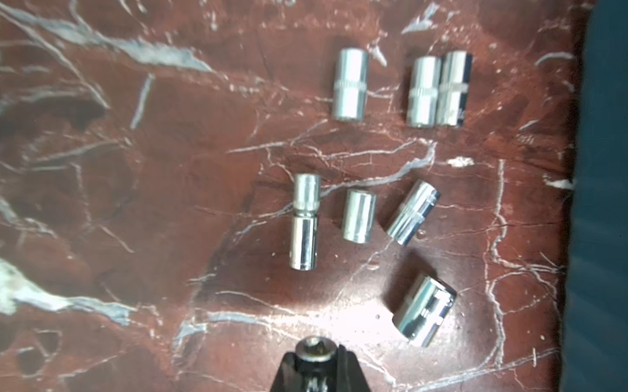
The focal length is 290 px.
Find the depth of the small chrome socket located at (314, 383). Roughly 8.7 cm from the viewpoint.
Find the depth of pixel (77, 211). Roughly 12.1 cm from the viewpoint.
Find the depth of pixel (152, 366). Roughly 13.1 cm from the viewpoint.
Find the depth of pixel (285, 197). Roughly 12.4 cm from the viewpoint.
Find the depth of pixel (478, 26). Roughly 12.0 cm from the viewpoint.
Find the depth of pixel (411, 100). Roughly 11.5 cm from the viewpoint.
